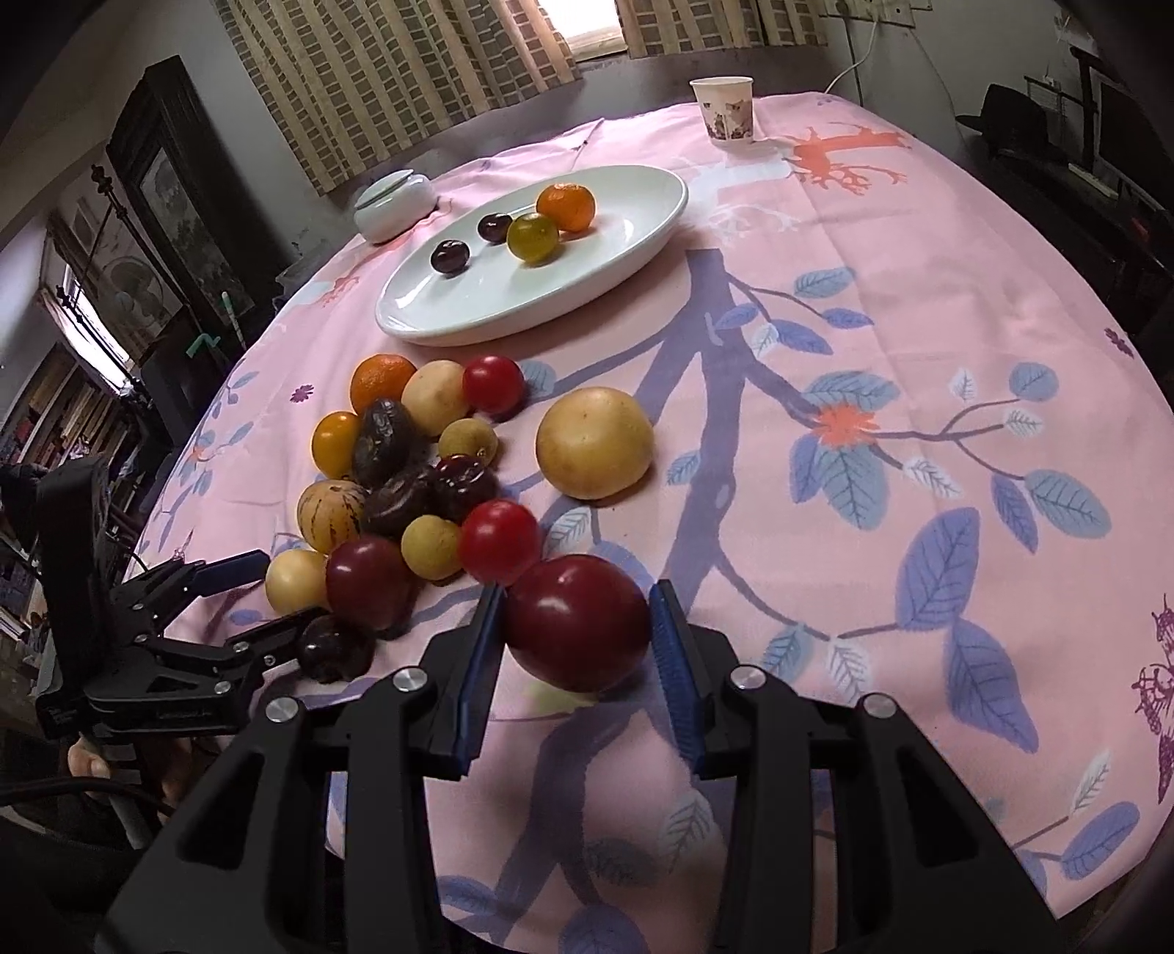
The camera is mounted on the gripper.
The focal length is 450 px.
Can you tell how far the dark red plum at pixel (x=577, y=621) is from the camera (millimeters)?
105
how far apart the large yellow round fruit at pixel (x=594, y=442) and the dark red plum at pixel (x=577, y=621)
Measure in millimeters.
74
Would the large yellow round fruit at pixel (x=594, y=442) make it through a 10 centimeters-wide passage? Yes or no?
yes
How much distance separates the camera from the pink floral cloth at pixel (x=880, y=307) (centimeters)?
18.3
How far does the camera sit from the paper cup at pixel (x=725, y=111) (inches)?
13.8
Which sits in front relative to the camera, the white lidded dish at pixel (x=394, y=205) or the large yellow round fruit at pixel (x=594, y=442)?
large yellow round fruit
